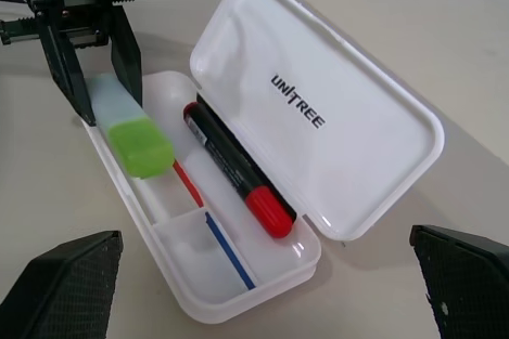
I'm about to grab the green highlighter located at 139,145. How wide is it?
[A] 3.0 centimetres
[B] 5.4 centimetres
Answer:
A
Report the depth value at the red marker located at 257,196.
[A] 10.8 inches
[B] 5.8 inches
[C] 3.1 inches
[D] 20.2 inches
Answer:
A
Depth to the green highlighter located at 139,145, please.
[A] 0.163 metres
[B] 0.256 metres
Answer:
B
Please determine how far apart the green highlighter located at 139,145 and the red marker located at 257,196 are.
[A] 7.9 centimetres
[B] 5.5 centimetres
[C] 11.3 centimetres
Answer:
A
